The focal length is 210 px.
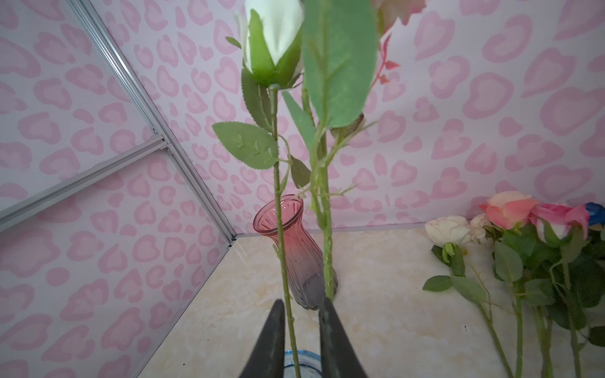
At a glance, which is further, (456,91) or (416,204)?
(416,204)

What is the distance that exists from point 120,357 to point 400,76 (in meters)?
0.880

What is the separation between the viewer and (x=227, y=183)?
71.2 centimetres

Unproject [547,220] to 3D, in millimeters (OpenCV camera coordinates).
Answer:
(349, 41, 298)

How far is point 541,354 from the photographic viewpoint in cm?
26.7

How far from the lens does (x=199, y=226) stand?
75.1 centimetres

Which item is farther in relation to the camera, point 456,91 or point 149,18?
point 149,18

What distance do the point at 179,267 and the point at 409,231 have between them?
686mm

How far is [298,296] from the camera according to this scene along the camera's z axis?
1.438 feet

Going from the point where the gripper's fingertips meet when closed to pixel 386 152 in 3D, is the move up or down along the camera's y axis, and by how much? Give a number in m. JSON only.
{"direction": "up", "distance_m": 0.130}

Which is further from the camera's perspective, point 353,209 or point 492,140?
point 353,209

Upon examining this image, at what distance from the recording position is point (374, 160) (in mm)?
502

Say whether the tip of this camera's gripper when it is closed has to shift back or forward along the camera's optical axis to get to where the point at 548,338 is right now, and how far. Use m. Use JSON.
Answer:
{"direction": "forward", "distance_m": 0.172}

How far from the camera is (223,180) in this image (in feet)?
2.332

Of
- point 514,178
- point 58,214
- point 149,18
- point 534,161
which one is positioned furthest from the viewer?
point 149,18

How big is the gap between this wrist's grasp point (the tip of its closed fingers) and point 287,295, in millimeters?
105

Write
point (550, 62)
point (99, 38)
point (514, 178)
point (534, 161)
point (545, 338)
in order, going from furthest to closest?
1. point (99, 38)
2. point (514, 178)
3. point (534, 161)
4. point (550, 62)
5. point (545, 338)

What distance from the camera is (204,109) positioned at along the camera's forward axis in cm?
58.9

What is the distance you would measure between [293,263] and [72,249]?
1.671 feet

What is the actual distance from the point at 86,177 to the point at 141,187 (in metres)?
0.130

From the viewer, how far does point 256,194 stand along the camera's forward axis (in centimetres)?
69.3

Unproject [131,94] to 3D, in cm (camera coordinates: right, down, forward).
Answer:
(-48.3, -25.7, 60.3)

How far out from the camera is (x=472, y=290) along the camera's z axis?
0.343 metres

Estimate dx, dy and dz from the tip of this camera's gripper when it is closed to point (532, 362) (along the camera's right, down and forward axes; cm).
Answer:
(29.9, 15.7, 17.6)

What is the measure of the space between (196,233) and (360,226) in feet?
1.815

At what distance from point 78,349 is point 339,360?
0.706 meters

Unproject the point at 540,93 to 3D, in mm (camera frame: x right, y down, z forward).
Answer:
(395, -149, 347)
